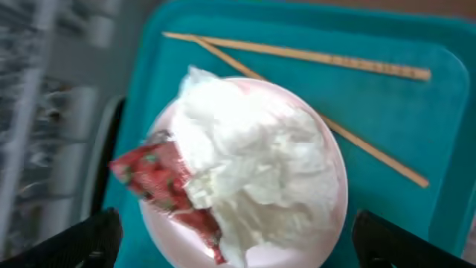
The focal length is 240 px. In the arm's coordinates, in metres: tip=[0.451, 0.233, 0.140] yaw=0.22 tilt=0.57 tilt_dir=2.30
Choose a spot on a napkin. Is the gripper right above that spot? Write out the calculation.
Napkin: at (253, 157)
Going straight down, the gripper lands at: (275, 184)
Gap right in the image ≈ -0.019 m
Gap up in the image ≈ 0.022 m
Image right, in the arm's axes = (cos(yaw), sin(yaw)) = (cos(0.22), sin(0.22)) = (0.976, 0.218)
Image up, in the arm's axes = (-sin(yaw), cos(yaw)) = (-0.218, 0.976)
Move = gap right × image right + gap up × image up = -0.019 × (0.976, 0.218) + 0.022 × (-0.218, 0.976) = (-0.023, 0.017) m
Goal = tip + move = (0.451, 0.233) + (-0.023, 0.017) = (0.428, 0.250) m
Distance to move = √((-0.023)² + 0.017²) = 0.029 m
Lined up (within 0.02 m)? 0.029 ≥ 0.02, so no
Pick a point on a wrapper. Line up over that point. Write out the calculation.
Wrapper: at (160, 182)
Going straight down, the gripper lands at: (275, 184)
Gap right in the image ≈ -0.101 m
Gap up in the image ≈ -0.002 m
Image right, in the arm's axes = (cos(yaw), sin(yaw)) = (cos(0.22), sin(0.22)) = (0.976, 0.218)
Image up, in the arm's axes = (-sin(yaw), cos(yaw)) = (-0.218, 0.976)
Move = gap right × image right + gap up × image up = -0.101 × (0.976, 0.218) + (-0.002) × (-0.218, 0.976) = (-0.098, -0.024) m
Goal = tip + move = (0.451, 0.233) + (-0.098, -0.024) = (0.353, 0.209) m
Distance to move = √((-0.098)² + (-0.024)²) = 0.101 m
Lined up to begin with (within 0.02 m)? 0.101 ≥ 0.02, so no
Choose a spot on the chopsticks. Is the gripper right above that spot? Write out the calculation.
Chopsticks: at (312, 55)
Going straight down, the gripper lands at: (275, 184)
Gap right in the image ≈ 0.030 m
Gap up in the image ≈ 0.108 m
Image right, in the arm's axes = (cos(yaw), sin(yaw)) = (cos(0.22), sin(0.22)) = (0.976, 0.218)
Image up, in the arm's axes = (-sin(yaw), cos(yaw)) = (-0.218, 0.976)
Move = gap right × image right + gap up × image up = 0.030 × (0.976, 0.218) + 0.108 × (-0.218, 0.976) = (0.006, 0.112) m
Goal = tip + move = (0.451, 0.233) + (0.006, 0.112) = (0.457, 0.345) m
Distance to move = √(0.006² + 0.112²) = 0.112 m
Lined up (within 0.02 m)? 0.112 ≥ 0.02, so no
